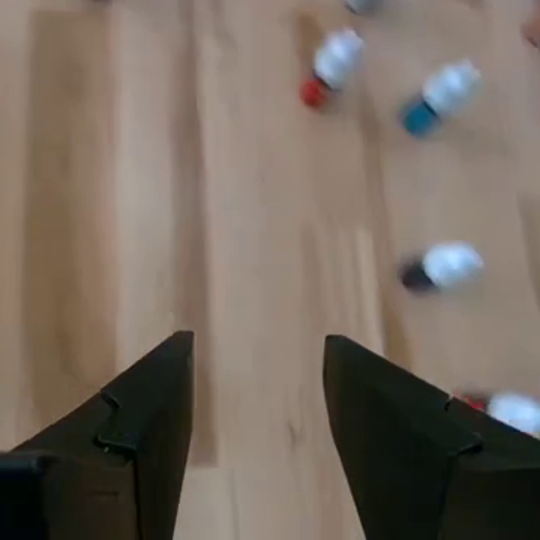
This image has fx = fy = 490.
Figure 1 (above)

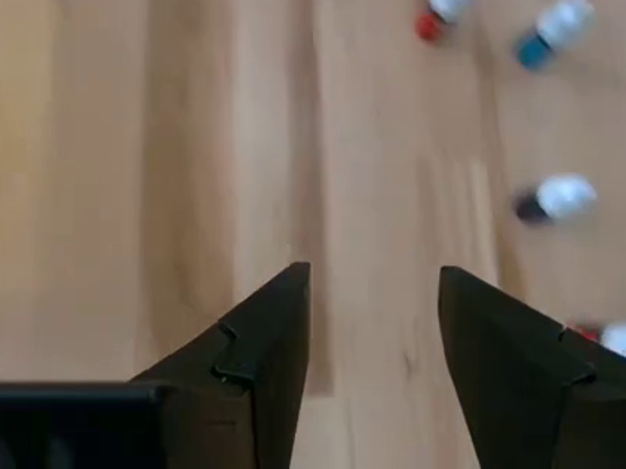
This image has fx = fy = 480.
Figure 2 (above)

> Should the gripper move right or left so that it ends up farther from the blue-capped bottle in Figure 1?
left
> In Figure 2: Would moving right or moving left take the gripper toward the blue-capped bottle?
right
